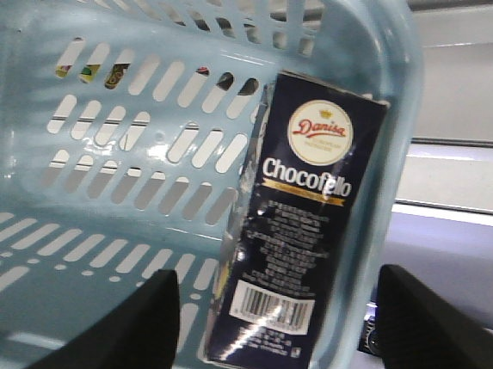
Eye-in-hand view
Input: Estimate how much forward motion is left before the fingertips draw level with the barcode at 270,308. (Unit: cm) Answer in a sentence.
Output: Moving straight along its axis, the tool tip reaches the level of the barcode at 270,308 after 2.7 cm.
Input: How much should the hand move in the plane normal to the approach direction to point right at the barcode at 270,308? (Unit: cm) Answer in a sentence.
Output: In the gripper's own frame, pointing the fingers straight at the barcode at 270,308 calls for a shift of 0.2 cm left and 2.3 cm down.
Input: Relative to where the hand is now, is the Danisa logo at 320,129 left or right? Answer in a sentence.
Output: Compared with the jaws, the Danisa logo at 320,129 is off to the right.
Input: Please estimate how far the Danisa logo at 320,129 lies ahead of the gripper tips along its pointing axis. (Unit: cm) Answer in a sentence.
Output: Moving straight along its axis, the tool tip reaches the level of the Danisa logo at 320,129 after 3.4 cm.
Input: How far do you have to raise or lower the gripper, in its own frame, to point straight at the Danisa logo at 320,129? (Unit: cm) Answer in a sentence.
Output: In the gripper frame, the vertical correction needed to align with the Danisa logo at 320,129 is 4.1 cm up.
